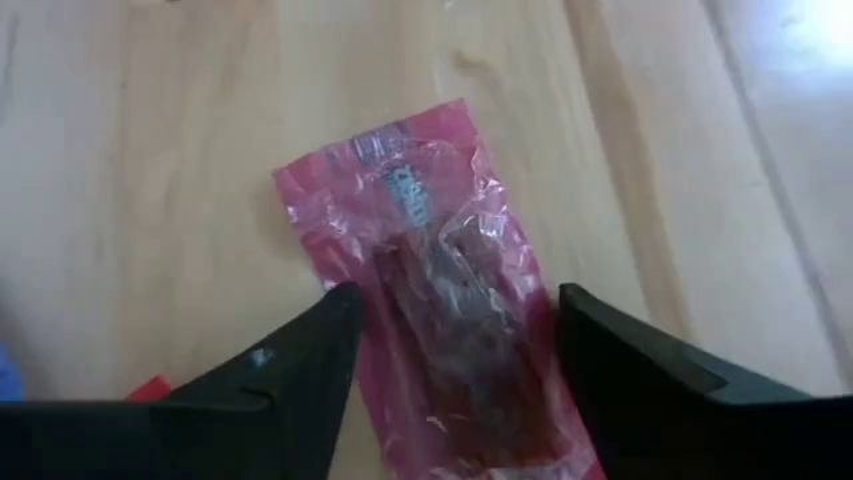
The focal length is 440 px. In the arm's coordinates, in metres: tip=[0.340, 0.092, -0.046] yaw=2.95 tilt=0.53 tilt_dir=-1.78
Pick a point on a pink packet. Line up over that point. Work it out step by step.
Pink packet: at (440, 320)
Going straight down, the gripper lands at: (465, 309)
Offset right in the image ≈ -0.008 m
Offset up in the image ≈ -0.003 m
Image right, in the arm's axes = (cos(yaw), sin(yaw)) = (cos(2.95), sin(2.95)) = (-0.982, 0.190)
Image up, in the arm's axes = (-sin(yaw), cos(yaw)) = (-0.190, -0.982)
Move = offset right × image right + offset up × image up = -0.008 × (-0.982, 0.190) + (-0.003) × (-0.190, -0.982) = (0.008, 0.001) m
Goal = tip + move = (0.340, 0.092) + (0.008, 0.001) = (0.348, 0.093) m
Distance to move = √(0.008² + 0.001²) = 0.008 m
Lined up to begin with (within 0.02 m)? 0.008 < 0.02, so yes
